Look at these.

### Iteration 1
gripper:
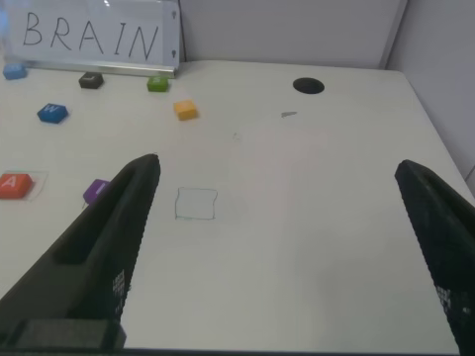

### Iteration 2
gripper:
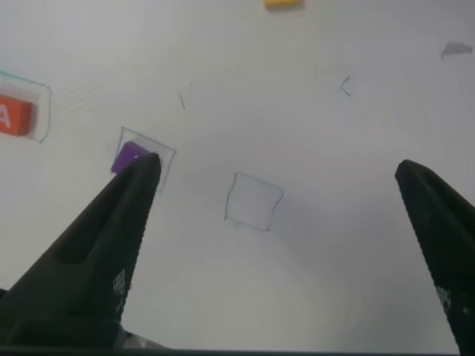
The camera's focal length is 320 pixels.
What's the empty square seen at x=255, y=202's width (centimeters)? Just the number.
4.7
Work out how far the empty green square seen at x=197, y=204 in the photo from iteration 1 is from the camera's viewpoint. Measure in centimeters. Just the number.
39.8
